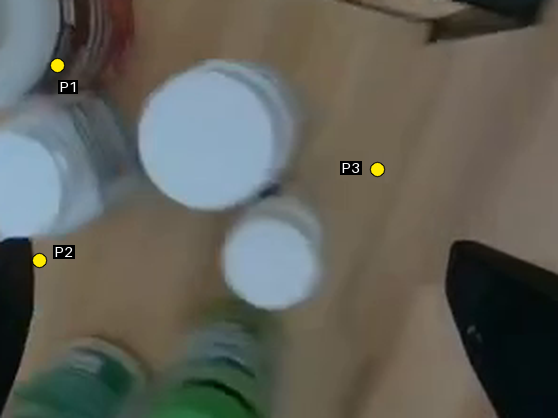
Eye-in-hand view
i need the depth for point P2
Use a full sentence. The camera sees point P2 at a depth of 29.8cm.
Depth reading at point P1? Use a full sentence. Point P1 lies at roughly 19.4cm from the camera.
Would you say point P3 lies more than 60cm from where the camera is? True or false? false
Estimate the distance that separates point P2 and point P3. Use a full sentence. A straight line from point P2 to point P3 would be 17.7cm long.
